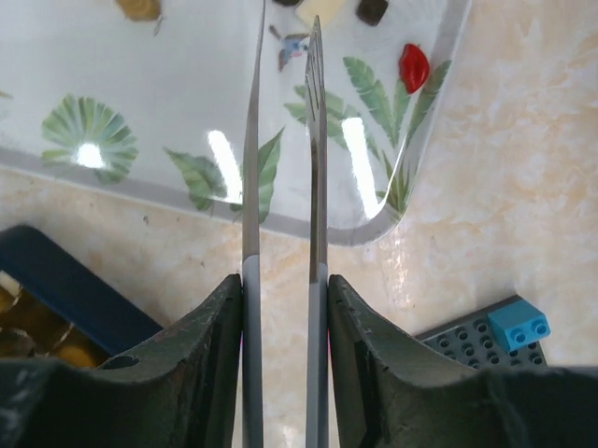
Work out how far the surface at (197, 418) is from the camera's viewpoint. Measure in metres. ~0.068 metres.
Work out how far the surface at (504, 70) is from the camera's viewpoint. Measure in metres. ~0.292 metres.
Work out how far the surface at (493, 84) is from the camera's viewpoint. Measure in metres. ~0.294 metres.
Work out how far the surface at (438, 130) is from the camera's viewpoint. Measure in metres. ~0.302 metres.
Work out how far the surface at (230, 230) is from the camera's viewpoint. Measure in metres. ~0.321 metres.
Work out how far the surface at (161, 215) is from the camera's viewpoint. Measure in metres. ~0.319 metres.
